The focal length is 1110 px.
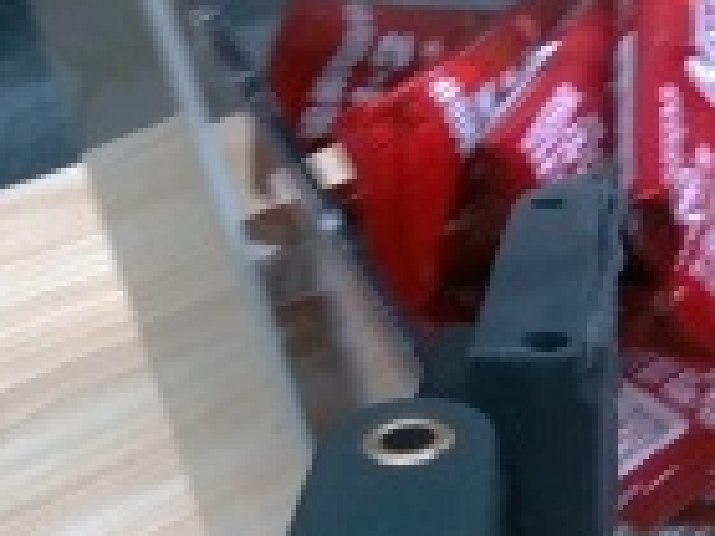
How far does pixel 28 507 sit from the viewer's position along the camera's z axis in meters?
0.38

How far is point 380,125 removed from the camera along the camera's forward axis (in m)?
0.13

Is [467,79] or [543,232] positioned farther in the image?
[467,79]

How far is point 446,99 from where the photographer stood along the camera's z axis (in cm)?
13.8

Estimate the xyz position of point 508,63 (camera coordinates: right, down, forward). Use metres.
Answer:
(0.020, -0.028, 0.150)

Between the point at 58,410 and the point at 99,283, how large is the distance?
0.06 m

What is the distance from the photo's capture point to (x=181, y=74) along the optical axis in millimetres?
138

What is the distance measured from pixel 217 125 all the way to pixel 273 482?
77 millimetres

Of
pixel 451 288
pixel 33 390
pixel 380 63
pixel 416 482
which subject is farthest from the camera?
pixel 33 390

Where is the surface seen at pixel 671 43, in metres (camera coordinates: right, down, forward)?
(0.040, -0.029, 0.137)

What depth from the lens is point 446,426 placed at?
0.07 meters

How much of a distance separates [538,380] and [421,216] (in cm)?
5.8

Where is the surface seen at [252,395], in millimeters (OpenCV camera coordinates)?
(-15, 19, 180)

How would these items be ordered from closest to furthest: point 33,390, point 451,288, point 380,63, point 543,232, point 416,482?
1. point 416,482
2. point 543,232
3. point 451,288
4. point 380,63
5. point 33,390

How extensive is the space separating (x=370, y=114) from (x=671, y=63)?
39 millimetres

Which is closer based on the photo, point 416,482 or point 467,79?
point 416,482

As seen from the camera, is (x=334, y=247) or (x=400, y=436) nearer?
(x=400, y=436)

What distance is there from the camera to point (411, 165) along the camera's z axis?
0.430 feet

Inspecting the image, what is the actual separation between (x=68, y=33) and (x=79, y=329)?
0.27 metres

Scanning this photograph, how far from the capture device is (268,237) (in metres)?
0.15

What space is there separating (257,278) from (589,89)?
4.9 cm

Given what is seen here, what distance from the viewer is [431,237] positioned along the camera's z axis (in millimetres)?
130

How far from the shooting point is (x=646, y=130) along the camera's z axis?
0.12 metres
